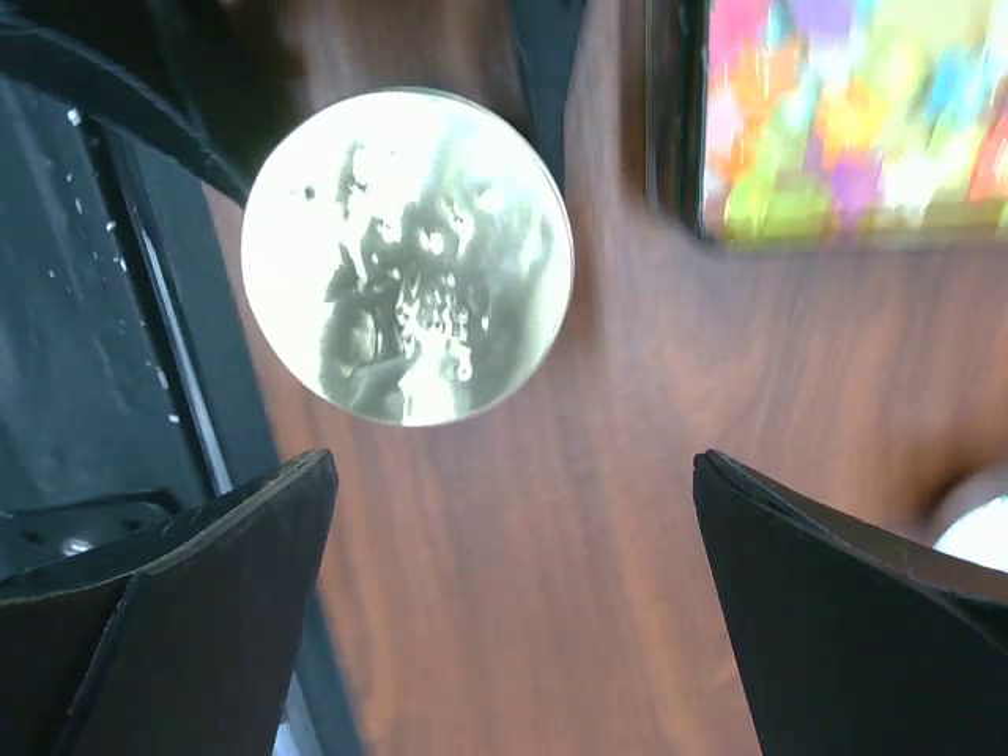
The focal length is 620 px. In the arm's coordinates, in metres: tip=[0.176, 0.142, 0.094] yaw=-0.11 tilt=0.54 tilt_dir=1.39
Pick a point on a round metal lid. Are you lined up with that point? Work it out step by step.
Round metal lid: at (407, 244)
Where the gripper would land: (503, 356)
Gap right in the image ~ -0.024 m
Gap up in the image ~ 0.049 m
Image right, in the arm's axes = (cos(yaw), sin(yaw)) = (cos(-0.11), sin(-0.11)) = (0.994, -0.110)
Image up, in the arm's axes = (-sin(yaw), cos(yaw)) = (0.110, 0.994)
Move = gap right * image right + gap up * image up = -0.024 * (0.994, -0.110) + 0.049 * (0.110, 0.994) = (-0.018, 0.051) m
Goal = tip + move = (0.176, 0.142) + (-0.018, 0.051) = (0.158, 0.193) m
Length of the move = sqrt((-0.018)**2 + 0.051**2) = 0.054 m
Lined up (within 0.02 m)? 0.054 >= 0.02, so no
